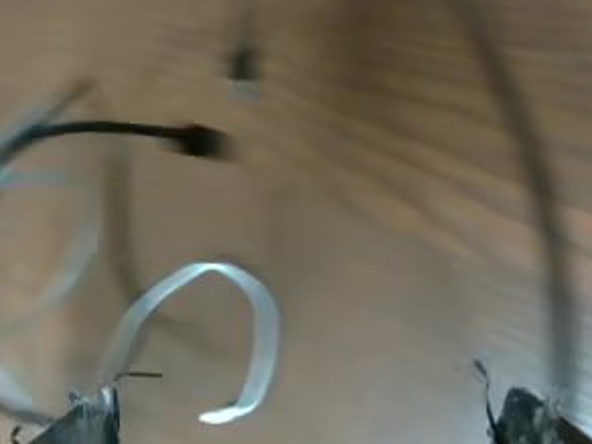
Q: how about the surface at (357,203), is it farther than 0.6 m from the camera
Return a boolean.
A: False
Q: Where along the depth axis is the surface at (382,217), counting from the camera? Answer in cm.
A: It's roughly 32.4 cm from the lens.
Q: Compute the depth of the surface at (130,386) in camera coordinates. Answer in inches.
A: I'd estimate 19.3 in.
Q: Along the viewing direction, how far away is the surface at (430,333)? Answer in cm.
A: About 29.7 cm from the camera.
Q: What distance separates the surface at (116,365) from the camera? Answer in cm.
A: Its depth is about 50.8 cm.
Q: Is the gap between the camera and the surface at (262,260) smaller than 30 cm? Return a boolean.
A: False
